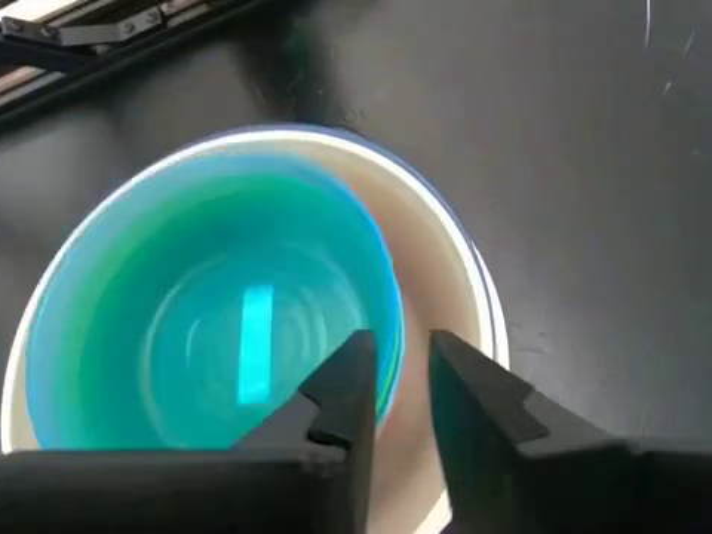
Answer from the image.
> How far away from the viewer does the point at (460, 364) sit?
approx. 8.3 cm
> Looking at this photo, is the point at (450, 356) or the point at (699, 80) farther from where the picture was taken?
the point at (699, 80)
> Work out how far the point at (316, 484) is from the camera's viewpoint.
approx. 3.9 cm
> what is distance of the point at (519, 316) to the camera
approx. 27.2 cm
